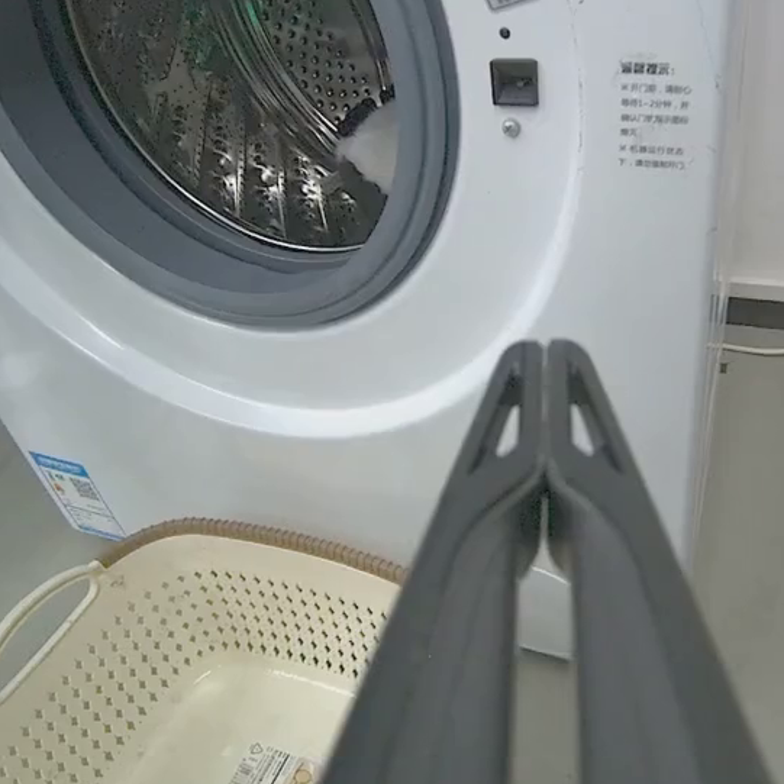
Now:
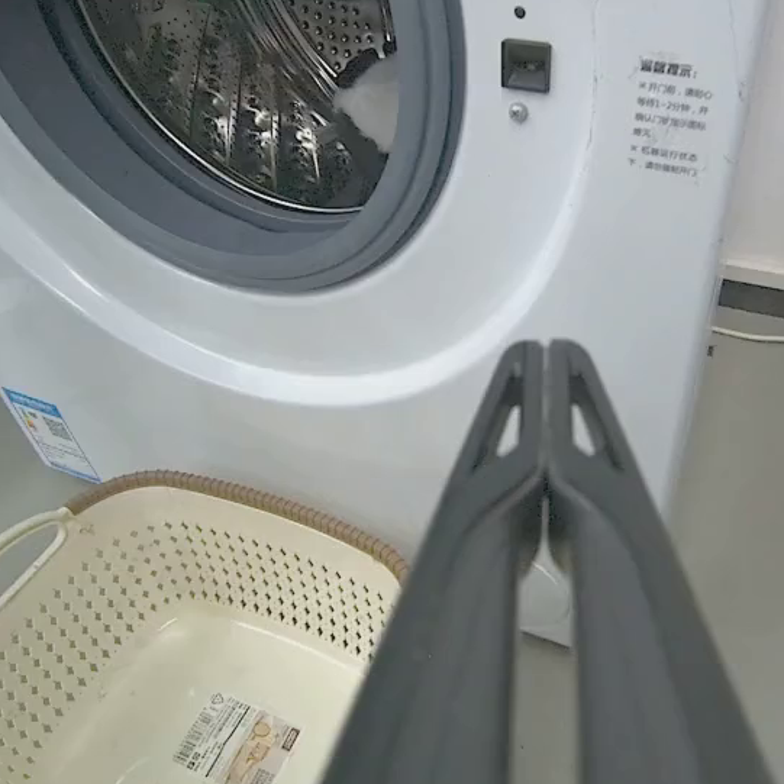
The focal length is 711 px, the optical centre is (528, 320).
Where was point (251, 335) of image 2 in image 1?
[270, 374]
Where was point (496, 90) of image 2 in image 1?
[488, 109]
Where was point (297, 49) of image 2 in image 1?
[298, 107]
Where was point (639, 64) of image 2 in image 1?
[620, 67]
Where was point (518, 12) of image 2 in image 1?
[503, 33]
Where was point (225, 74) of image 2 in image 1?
[230, 135]
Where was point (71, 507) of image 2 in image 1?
[102, 561]
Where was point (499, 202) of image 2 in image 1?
[499, 216]
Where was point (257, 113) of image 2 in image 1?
[263, 170]
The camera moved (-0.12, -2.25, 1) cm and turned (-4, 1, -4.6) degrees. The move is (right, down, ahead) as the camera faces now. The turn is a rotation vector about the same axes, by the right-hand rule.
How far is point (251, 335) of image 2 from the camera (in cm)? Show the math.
Same point in image 1: (270, 374)
Lens distortion: small
Without the rotation = (270, 374) rotated by (4, -1, 4.6) degrees = (255, 303)
Shift in y = 303 - 335 = -32 px
Pixels from centre = 303 - 320 = -17 px
Depth = (focal length * move down - pixels from centre * move ahead) / shift = (711 * (-2.25) - (-17) * 1) / (-32) = (-1599.75 - (-17)) / (-32) = -1582.75 / (-32) = 49.5 cm
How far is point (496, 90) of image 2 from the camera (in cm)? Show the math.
Same point in image 1: (488, 109)
Lens distortion: small
Without the rotation = (488, 109) rotated by (4, -1, 4.6) degrees = (494, 50)
Shift in y = 50 - 90 = -40 px
Pixels from centre = 50 - 320 = -270 px
Depth = (focal length * move down - pixels from centre * move ahead) / shift = (711 * (-2.25) - (-270) * 1) / (-40) = (-1599.75 - (-270)) / (-40) = -1329.75 / (-40) = 33.2 cm
